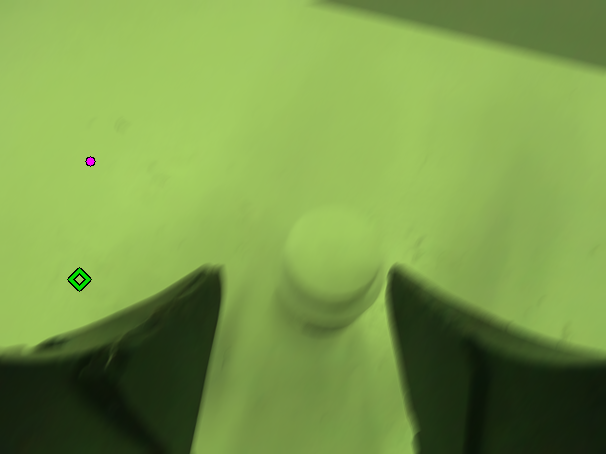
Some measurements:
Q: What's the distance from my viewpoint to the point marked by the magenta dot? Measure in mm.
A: Roughly 268 mm.
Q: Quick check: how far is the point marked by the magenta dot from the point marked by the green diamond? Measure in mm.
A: Roughly 88 mm.
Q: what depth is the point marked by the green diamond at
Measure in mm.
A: Roughly 239 mm.
